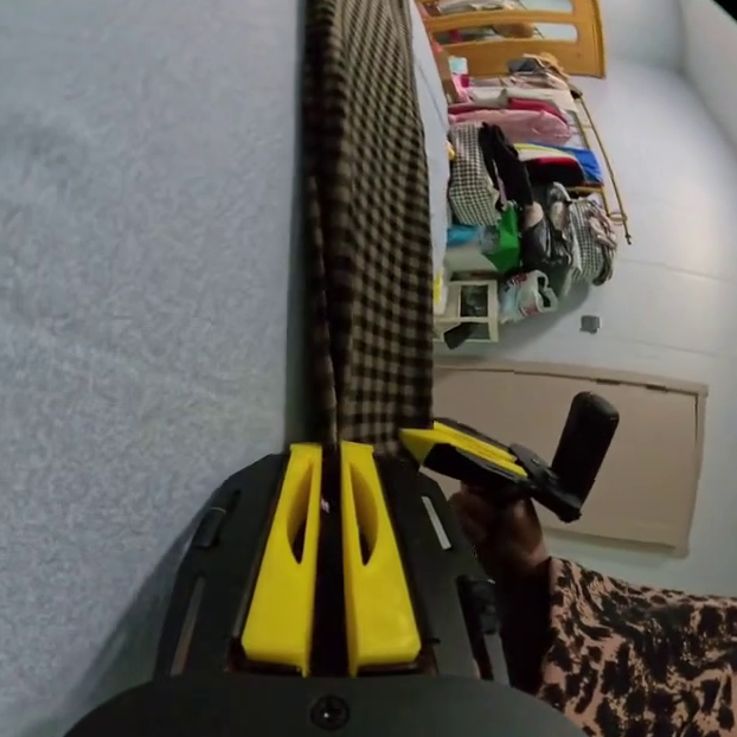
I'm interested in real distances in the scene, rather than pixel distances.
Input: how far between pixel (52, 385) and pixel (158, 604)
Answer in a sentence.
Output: Taking depth into account, pixel (52, 385) and pixel (158, 604) are 107 mm apart.
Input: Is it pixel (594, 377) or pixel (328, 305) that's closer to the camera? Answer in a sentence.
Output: In the comparison between pixel (594, 377) and pixel (328, 305), the closer to the camera is pixel (328, 305).
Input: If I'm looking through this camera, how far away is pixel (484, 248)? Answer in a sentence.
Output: Relative to the camera, pixel (484, 248) sits at a depth of 2024 mm.
